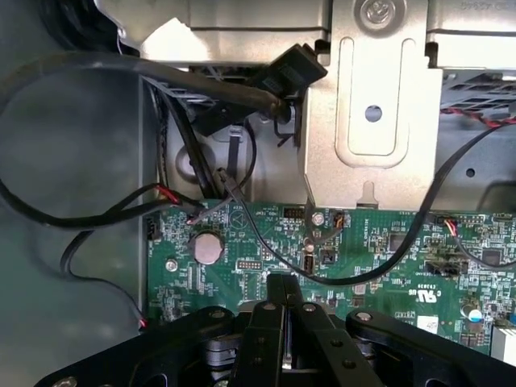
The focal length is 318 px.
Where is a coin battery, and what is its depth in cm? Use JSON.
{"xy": [209, 246], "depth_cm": 20.5}
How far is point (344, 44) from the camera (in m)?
0.115
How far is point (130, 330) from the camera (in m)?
0.197
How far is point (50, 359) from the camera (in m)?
0.124
